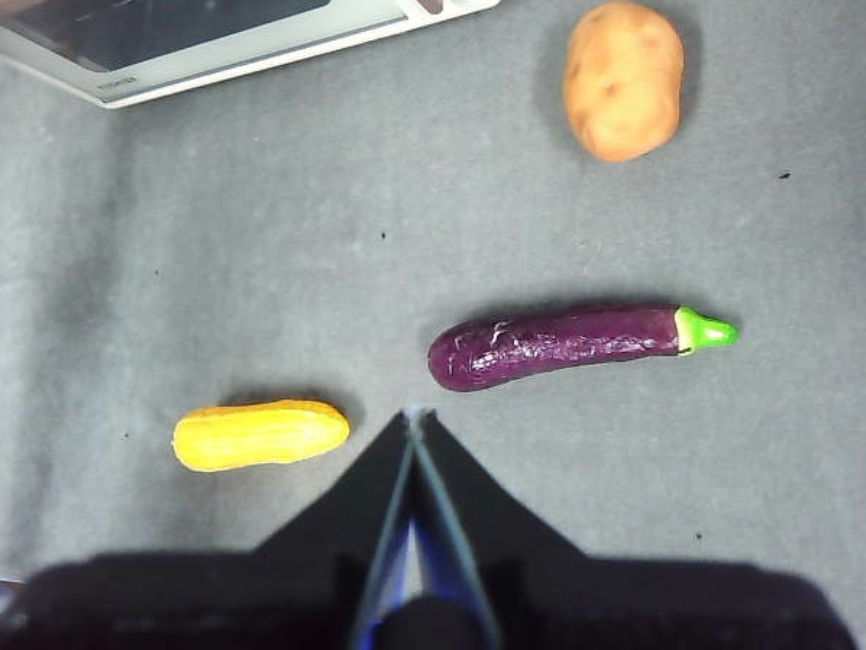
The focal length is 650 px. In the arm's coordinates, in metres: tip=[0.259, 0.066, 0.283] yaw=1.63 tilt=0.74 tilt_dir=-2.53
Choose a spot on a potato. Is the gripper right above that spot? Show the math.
Potato: pixel (626, 60)
Going straight down, the gripper lands at: (621, 452)
Gap right in the image ≈ 0.024 m
Gap up in the image ≈ 0.205 m
Image right, in the arm's axes = (cos(yaw), sin(yaw)) = (cos(1.63), sin(1.63)) = (-0.059, 0.998)
Image up, in the arm's axes = (-sin(yaw), cos(yaw)) = (-0.998, -0.059)
Move = gap right × image right + gap up × image up = 0.024 × (-0.059, 0.998) + 0.205 × (-0.998, -0.059) = (-0.206, 0.012) m
New position = tip + move = (0.259, 0.066) + (-0.206, 0.012) = (0.053, 0.078) m
Length of the move = √((-0.206)² + 0.012²) = 0.206 m
Lined up (within 0.02 m)? 0.206 ≥ 0.02, so no
